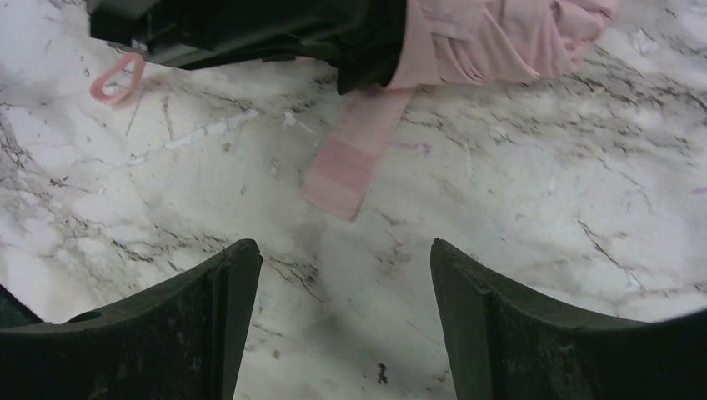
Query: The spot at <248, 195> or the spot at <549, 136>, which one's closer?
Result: The spot at <549, 136> is closest.
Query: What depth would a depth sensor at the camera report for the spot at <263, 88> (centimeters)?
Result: Somewhere near 19.0 centimetres.
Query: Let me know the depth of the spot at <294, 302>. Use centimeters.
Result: About 17.9 centimetres from the camera.
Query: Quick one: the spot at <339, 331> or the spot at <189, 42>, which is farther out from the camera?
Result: The spot at <339, 331>, I'd say.
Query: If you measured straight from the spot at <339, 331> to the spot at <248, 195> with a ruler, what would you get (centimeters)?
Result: About 8.3 centimetres apart.
